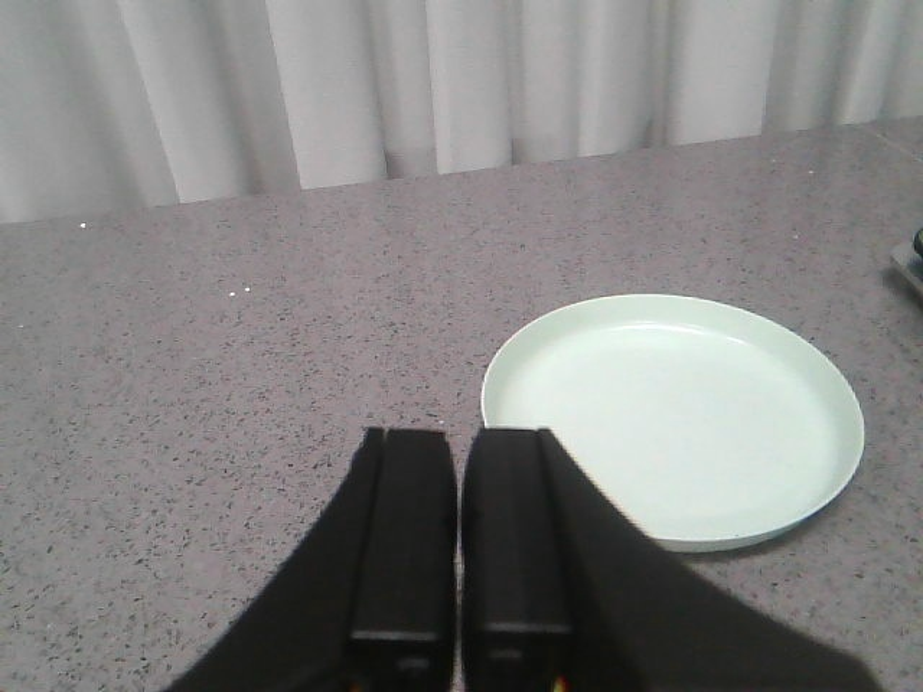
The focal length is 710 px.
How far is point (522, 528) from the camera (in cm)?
9.1
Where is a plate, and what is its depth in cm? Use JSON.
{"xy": [707, 418], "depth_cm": 37.2}
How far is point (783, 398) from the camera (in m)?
0.38
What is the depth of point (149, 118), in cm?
66.5
